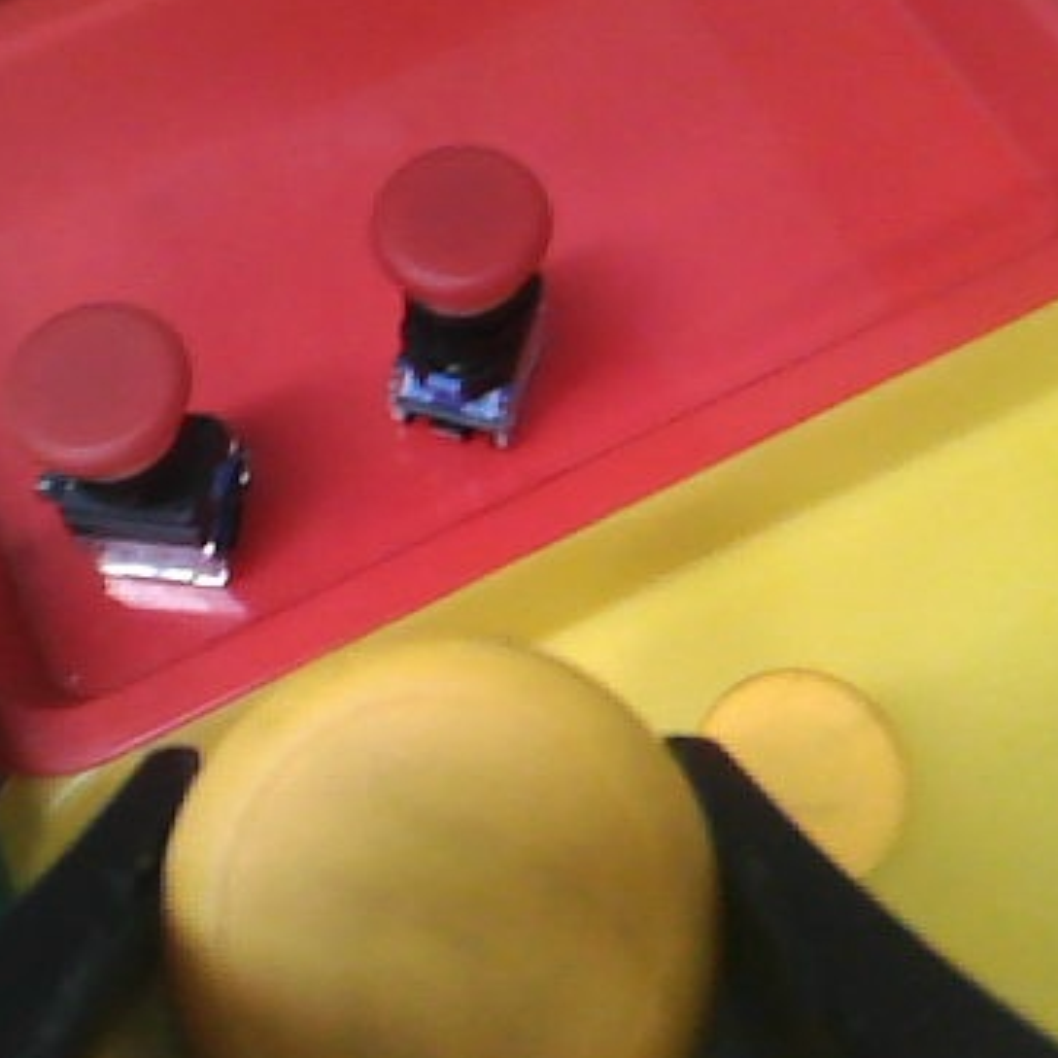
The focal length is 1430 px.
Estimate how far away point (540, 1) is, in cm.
41.8
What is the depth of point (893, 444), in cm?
34.9
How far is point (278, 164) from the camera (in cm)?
40.0
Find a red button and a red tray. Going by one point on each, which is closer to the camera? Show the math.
Red button: pixel (97, 386), depth ≈ 28.7 cm
Red tray: pixel (129, 59), depth ≈ 41.7 cm
Depths: 28.7 < 41.7
Closer: red button
